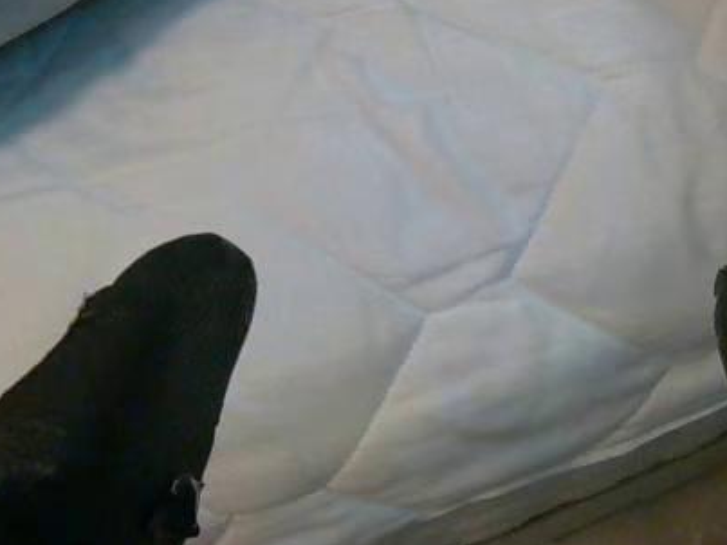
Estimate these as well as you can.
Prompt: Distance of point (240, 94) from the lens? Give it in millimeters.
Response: Roughly 297mm from the viewpoint.

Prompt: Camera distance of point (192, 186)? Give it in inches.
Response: Depth: 11.4in.

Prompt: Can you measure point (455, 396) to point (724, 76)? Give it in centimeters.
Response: Approximately 16.0cm.

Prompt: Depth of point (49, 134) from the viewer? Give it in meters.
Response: 0.309m from the camera.

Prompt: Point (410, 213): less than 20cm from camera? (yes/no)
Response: no

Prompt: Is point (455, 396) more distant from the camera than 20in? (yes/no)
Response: no

